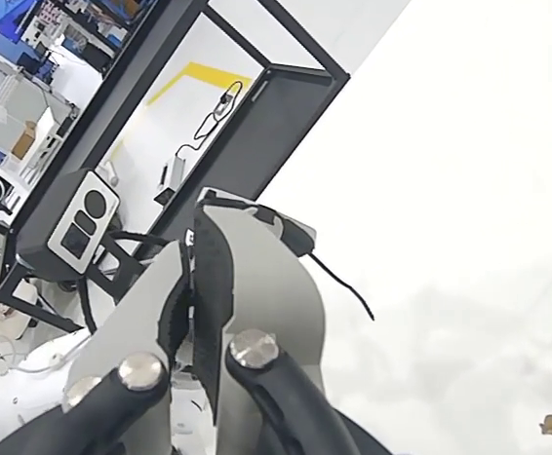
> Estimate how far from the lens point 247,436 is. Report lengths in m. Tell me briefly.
From where the picture was taken, point 247,436 is about 0.092m away.
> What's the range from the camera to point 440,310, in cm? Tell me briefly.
Point 440,310 sits 38.2cm from the camera.
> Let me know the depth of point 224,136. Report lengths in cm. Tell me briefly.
The z-distance from the camera to point 224,136 is 123.9cm.
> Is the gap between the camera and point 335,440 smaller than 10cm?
yes
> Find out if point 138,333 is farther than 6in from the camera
no
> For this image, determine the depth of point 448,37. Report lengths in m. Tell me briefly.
Along the camera's viewing axis, point 448,37 is 0.529m out.
